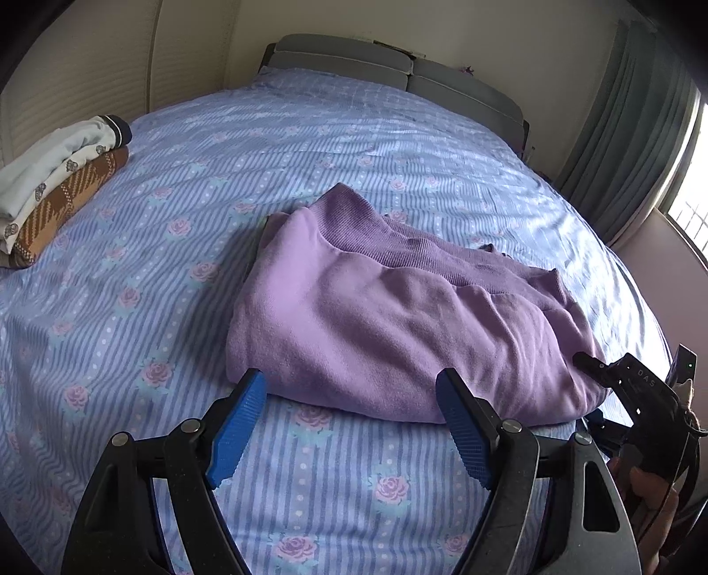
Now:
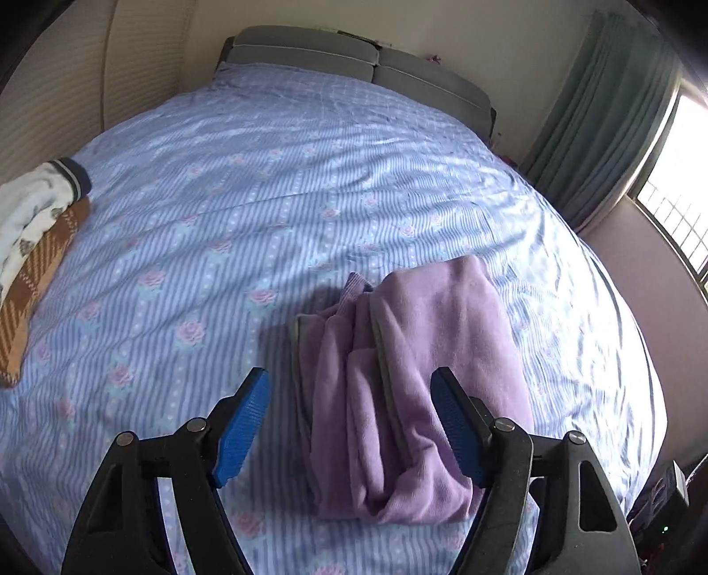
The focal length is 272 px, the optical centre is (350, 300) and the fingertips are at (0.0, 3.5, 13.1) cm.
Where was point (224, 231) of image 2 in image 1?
[230, 171]
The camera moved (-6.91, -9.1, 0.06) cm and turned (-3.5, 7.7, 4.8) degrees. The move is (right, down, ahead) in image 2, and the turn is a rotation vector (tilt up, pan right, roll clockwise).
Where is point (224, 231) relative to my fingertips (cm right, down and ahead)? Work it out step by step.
In image 1: (230, 171)
Lens distortion: too large to triangulate
Estimated depth ~ 24.5 cm
Right of the camera ~ -12.6 cm
Down from the camera ~ -6.8 cm
Offset = (right, down, depth) - fingertips = (-12.6, -6.8, 24.5) - (0.0, 3.5, 13.1) = (-12.6, -10.3, 11.4) cm
Between the fingers? no
